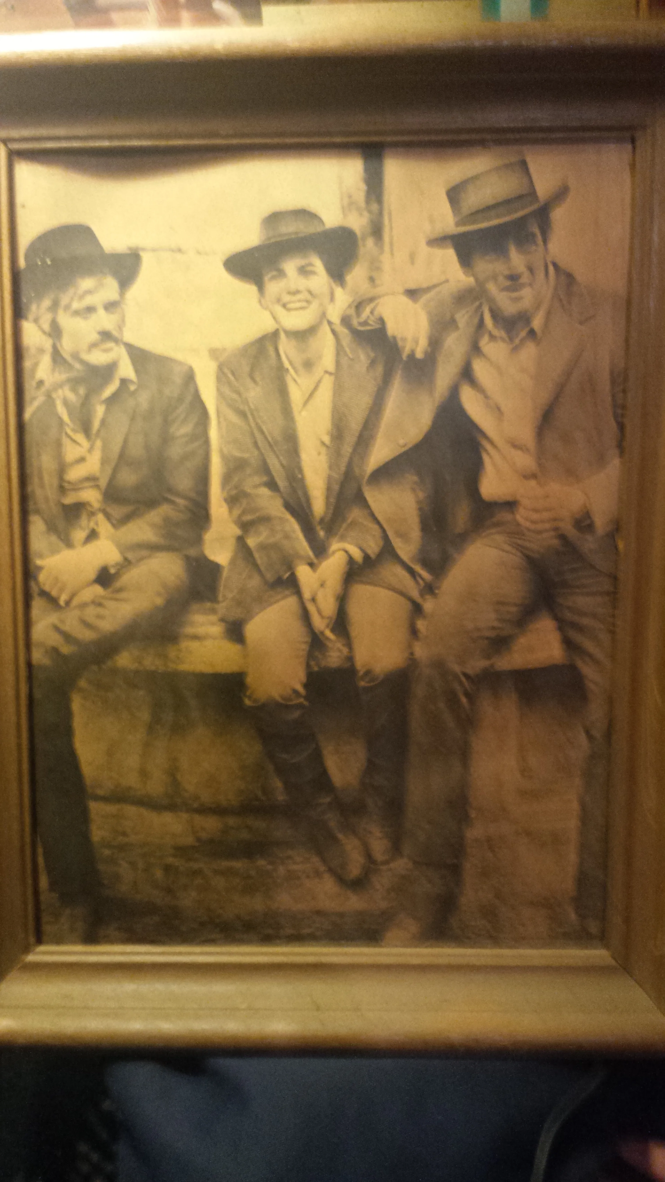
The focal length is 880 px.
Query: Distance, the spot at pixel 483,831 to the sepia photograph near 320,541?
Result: That's roughly 5.7 in.
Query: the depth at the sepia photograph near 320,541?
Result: It's about 14.9 in away.
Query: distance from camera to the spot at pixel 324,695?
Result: Depth: 15.1 in.
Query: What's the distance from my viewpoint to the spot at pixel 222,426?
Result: I'd say 14.9 in.
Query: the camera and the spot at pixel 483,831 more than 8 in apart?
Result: yes
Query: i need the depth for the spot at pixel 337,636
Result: The depth is 15.0 in.
